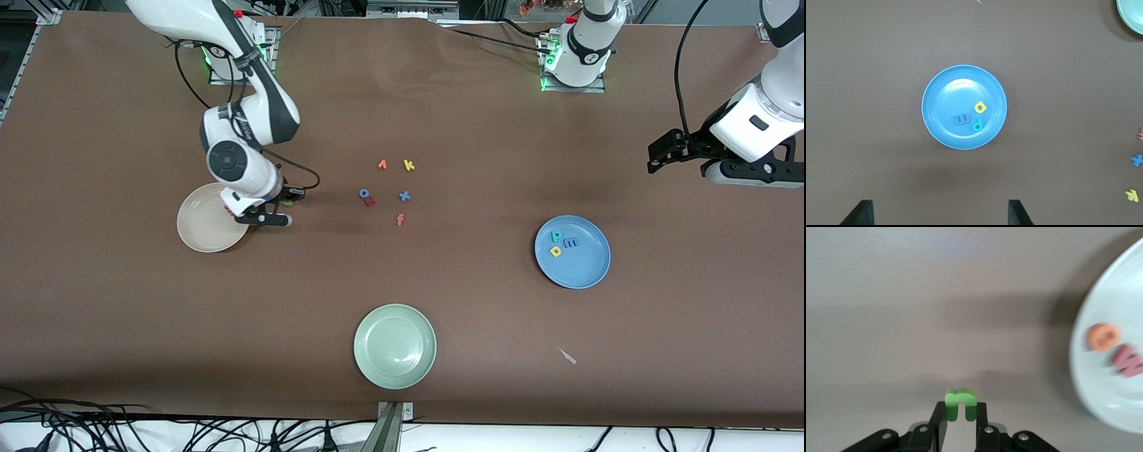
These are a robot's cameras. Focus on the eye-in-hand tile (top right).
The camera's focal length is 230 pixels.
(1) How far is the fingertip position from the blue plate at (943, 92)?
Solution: 0.397 metres
